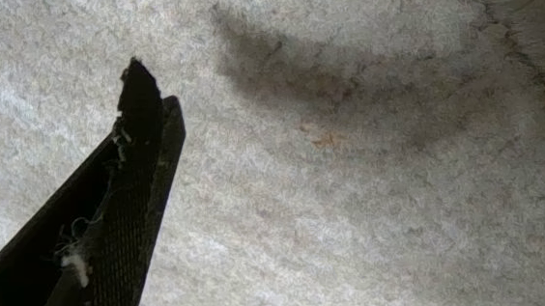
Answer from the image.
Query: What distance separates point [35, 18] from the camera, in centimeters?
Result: 15.7 centimeters.
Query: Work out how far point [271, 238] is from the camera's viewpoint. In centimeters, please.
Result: 21.0 centimeters.
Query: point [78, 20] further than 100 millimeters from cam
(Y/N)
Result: Y.
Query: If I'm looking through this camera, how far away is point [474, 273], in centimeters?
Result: 16.9 centimeters.
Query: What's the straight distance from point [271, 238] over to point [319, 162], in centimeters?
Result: 6.1 centimeters.
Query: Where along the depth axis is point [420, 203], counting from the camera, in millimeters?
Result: 152 millimeters.
